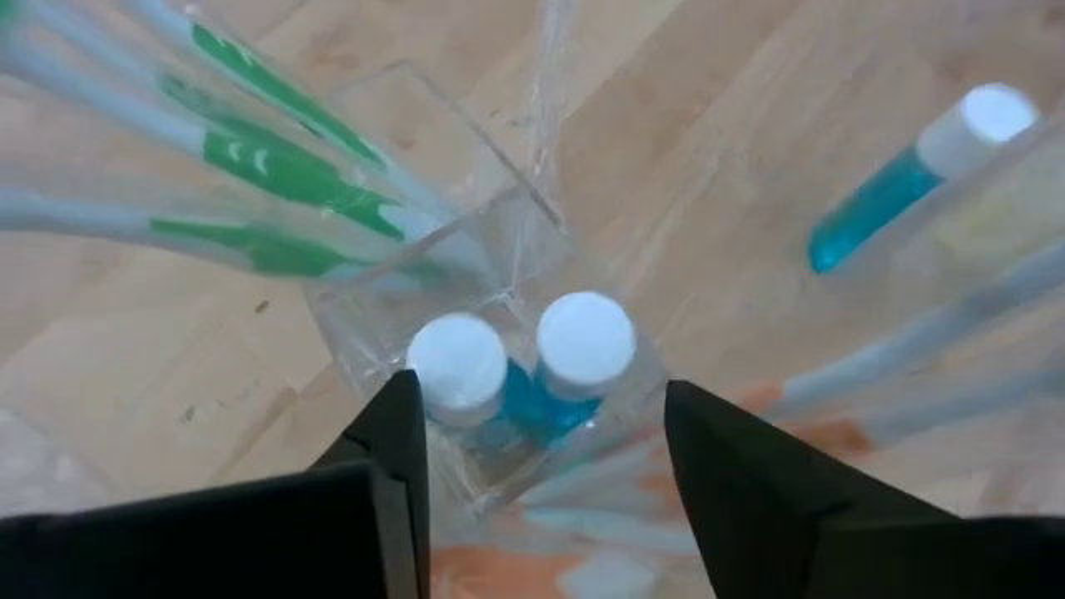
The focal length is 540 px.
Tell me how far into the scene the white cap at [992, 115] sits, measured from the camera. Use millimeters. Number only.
164

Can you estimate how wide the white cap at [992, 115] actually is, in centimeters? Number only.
1.8

